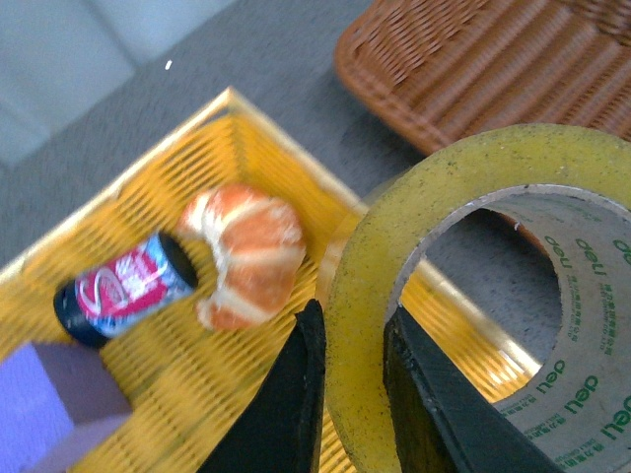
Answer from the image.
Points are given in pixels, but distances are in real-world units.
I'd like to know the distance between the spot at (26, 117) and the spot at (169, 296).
209 millimetres
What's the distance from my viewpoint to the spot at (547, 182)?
96 millimetres
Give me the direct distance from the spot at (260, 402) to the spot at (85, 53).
353 millimetres
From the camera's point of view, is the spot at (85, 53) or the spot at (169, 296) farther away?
the spot at (85, 53)
